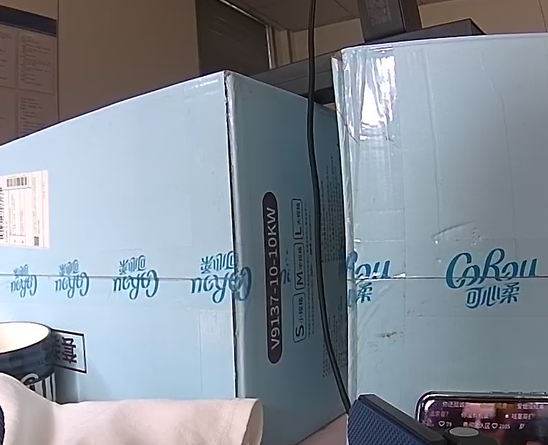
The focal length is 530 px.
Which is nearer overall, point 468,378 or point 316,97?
point 468,378

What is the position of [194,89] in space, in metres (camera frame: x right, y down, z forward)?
(-0.052, -0.091, 0.355)

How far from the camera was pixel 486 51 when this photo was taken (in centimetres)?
28.3

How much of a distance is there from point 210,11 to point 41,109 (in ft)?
5.564

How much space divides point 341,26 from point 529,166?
13.831 feet

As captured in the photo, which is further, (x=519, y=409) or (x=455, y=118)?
(x=455, y=118)

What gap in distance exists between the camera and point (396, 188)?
302 mm

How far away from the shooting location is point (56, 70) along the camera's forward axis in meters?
2.353

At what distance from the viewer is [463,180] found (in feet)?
0.947

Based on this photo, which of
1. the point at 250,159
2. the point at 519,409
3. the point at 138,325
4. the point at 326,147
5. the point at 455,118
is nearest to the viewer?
the point at 519,409

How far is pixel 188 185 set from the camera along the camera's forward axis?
0.360m

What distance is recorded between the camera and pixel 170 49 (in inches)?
122.13

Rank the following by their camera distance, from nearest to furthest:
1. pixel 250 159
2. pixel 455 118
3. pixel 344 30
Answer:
1. pixel 455 118
2. pixel 250 159
3. pixel 344 30

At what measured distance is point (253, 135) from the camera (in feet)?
1.172

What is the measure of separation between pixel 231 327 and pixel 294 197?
0.110 meters

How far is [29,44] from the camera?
7.281ft

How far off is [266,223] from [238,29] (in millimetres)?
3745

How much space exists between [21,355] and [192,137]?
0.226 meters

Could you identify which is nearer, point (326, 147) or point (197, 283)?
point (197, 283)

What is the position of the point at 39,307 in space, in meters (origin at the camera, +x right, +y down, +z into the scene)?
(-0.223, 0.079, 0.472)

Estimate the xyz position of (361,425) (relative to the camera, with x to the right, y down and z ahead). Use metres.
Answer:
(0.024, 0.051, 0.129)

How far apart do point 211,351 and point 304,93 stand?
8.41 inches

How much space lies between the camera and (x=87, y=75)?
2526mm
